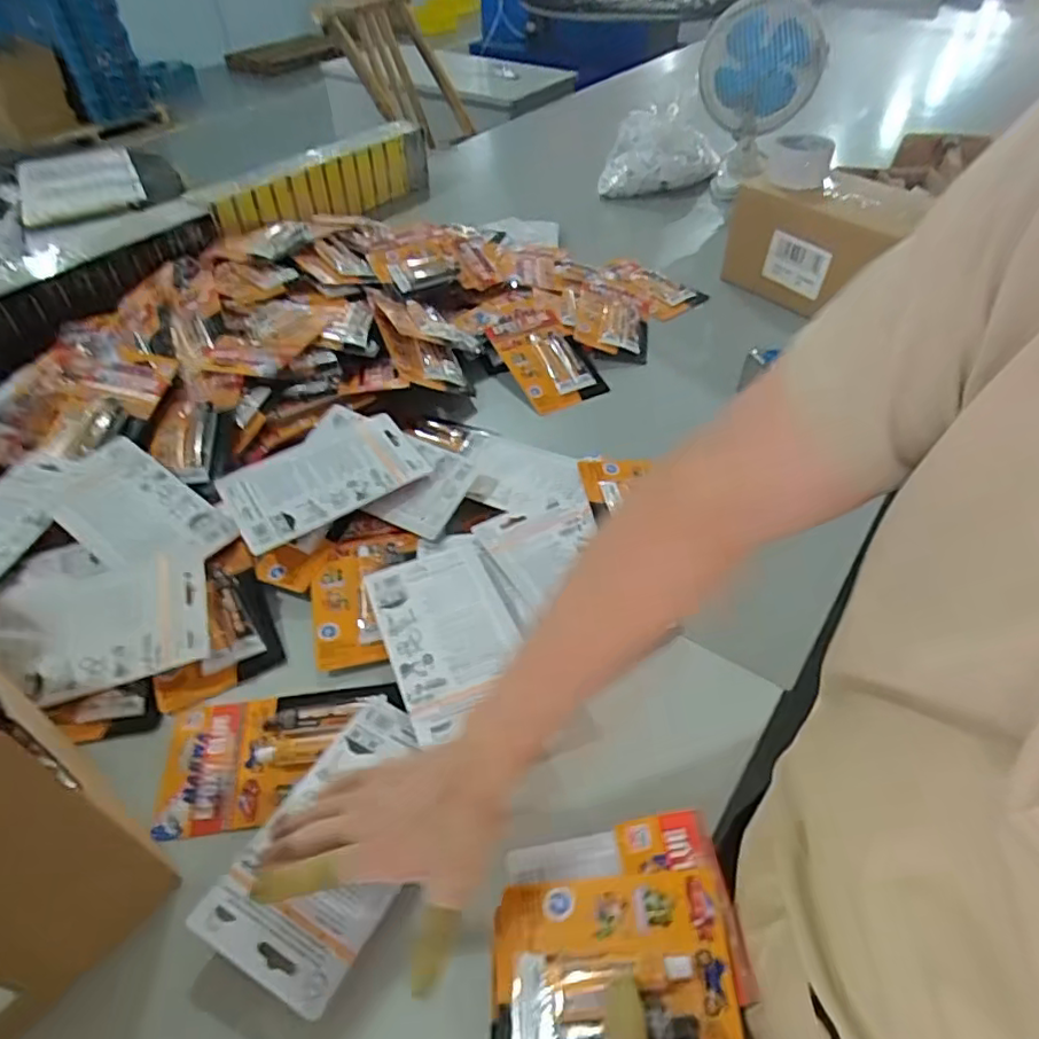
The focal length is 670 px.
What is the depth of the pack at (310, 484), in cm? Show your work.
Opposite edges: (236, 527), (408, 437)
Real size: about 20.2 cm
Apparent size = sqrt((408 - 236)^2 + (527 - 437)^2) = 194 px
Distance = focal length * real size / apparent size = 670 * 20.2 / 194 = 69.8 cm
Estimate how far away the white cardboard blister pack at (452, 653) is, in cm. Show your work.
Opposite edges: (389, 567), (450, 736)
Real size: about 15.8 cm
Apparent size = sqrt((450 - 389)^2 + (736 - 567)^2) = 180 px
Distance = focal length * real size / apparent size = 670 * 15.8 / 180 = 58.8 cm
